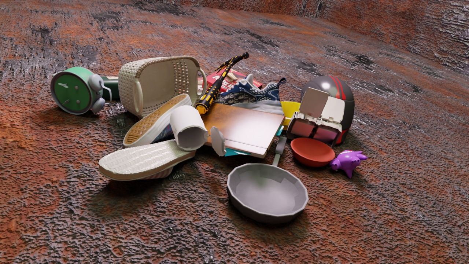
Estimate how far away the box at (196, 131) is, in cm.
80.0
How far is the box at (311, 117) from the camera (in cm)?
96.2
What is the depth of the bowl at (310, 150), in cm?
92.1
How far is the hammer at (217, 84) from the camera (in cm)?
101.1
